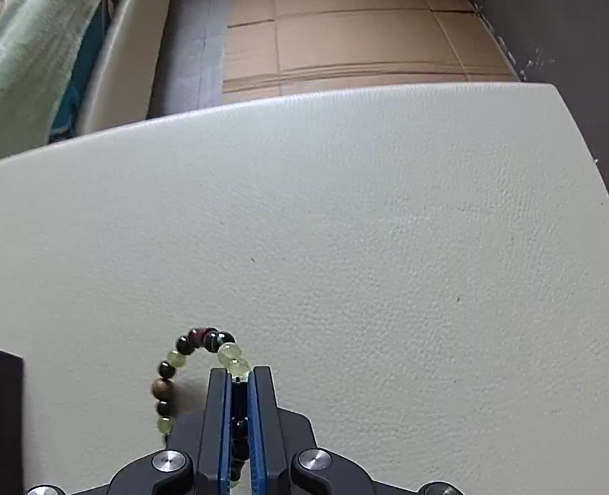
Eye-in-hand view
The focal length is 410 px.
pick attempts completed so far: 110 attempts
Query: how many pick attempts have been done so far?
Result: 110 pick attempts have been completed so far.
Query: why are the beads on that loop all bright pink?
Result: they aren't pink, they're a mix of black, pale yellow-green and brown.
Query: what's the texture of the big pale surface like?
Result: it has a fine, pebbled, leather-like grain.
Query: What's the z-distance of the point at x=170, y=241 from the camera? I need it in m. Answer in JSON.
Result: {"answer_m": 0.191}
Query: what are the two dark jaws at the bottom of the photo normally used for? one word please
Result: gripping
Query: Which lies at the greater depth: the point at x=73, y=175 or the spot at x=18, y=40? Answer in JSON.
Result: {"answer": "spot at x=18, y=40"}
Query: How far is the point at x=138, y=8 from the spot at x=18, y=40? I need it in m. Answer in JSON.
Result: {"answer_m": 0.426}
